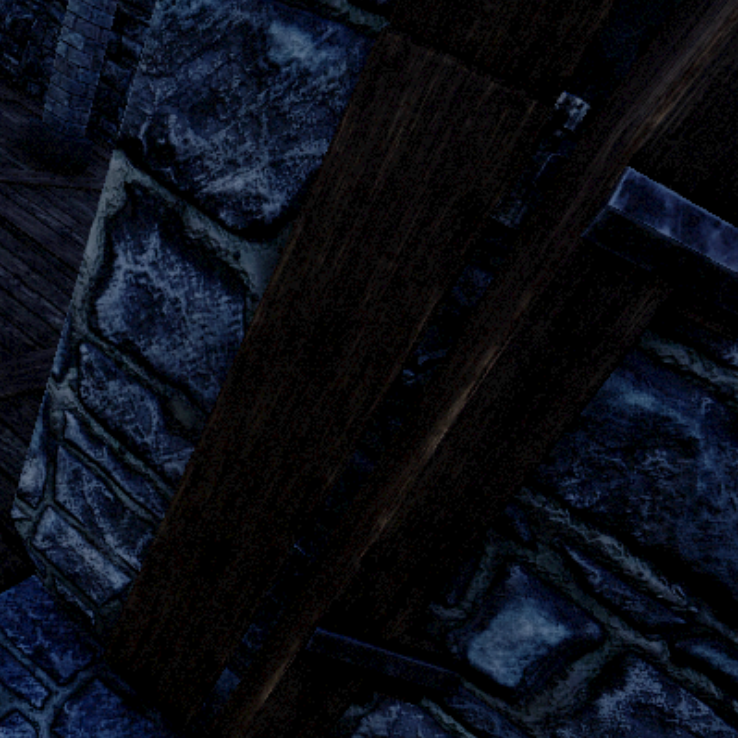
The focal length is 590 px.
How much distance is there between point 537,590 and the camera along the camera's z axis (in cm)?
144

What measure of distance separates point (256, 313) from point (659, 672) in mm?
1269

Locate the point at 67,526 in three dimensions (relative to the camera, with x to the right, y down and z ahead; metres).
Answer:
(-1.11, 0.58, 2.03)

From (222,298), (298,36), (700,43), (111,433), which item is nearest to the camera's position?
(700,43)

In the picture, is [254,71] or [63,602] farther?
[63,602]

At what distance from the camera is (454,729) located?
5.26ft

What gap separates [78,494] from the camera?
6.47 feet

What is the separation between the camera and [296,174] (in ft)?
4.78

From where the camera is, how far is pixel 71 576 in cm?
207

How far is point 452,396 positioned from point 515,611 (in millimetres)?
613

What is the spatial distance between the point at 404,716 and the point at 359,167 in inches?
58.0

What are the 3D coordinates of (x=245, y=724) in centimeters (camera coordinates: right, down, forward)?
(-36, 101, 160)

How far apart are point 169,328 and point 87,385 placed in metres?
0.41

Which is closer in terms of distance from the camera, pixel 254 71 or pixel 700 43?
pixel 700 43

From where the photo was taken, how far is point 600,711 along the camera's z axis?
56.9 inches

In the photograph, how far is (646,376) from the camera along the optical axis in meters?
1.28

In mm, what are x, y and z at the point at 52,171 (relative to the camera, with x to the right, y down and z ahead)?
(-3734, -2316, 6662)

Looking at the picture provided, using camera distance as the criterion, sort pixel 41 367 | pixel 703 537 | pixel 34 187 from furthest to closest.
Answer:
pixel 34 187
pixel 41 367
pixel 703 537

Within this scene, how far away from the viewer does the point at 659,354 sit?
1260 millimetres

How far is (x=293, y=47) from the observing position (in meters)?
1.40

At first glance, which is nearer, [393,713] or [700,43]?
[700,43]

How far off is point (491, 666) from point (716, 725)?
0.48 metres

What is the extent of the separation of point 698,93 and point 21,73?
36.7 ft
